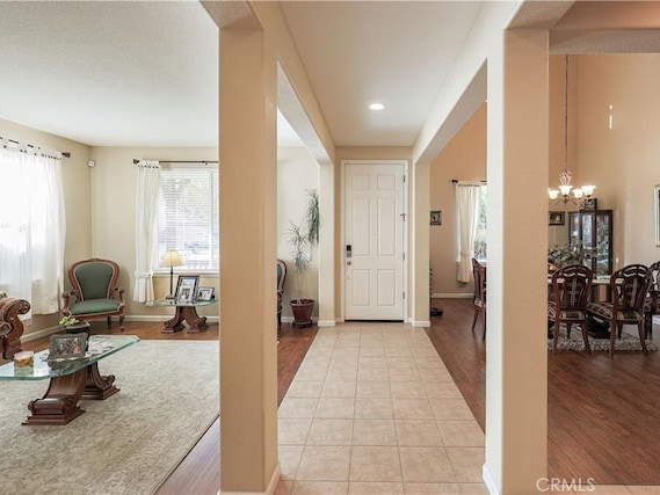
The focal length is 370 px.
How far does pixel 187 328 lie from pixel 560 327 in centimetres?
522

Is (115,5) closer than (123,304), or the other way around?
(115,5)

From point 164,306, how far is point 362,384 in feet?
11.8

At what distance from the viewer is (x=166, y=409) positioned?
9.15 ft

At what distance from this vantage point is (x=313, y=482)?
193cm

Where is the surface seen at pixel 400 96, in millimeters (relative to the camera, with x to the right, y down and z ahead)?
(664, -1407, 3415)

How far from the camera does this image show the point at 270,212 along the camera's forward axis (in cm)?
191

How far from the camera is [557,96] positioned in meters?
7.70

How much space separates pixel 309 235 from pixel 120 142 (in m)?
3.05

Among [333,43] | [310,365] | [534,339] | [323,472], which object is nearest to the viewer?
[534,339]

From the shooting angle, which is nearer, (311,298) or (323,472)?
(323,472)

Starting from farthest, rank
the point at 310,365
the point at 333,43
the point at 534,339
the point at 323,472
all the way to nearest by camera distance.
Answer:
the point at 310,365
the point at 333,43
the point at 323,472
the point at 534,339

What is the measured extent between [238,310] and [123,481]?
1171 mm

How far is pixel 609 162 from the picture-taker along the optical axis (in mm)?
6418

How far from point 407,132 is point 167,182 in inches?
145

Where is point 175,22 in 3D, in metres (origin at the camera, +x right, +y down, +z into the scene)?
(-0.98, -1.44, 2.41)

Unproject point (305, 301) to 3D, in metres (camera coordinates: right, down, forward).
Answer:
(-0.35, 0.80, 5.43)

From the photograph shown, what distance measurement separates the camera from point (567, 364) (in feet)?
11.6

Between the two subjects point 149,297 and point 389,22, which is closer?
point 389,22

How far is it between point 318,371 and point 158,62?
2.96 m

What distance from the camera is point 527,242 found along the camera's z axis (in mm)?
1670

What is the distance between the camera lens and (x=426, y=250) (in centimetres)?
521

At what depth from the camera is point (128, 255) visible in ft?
19.0
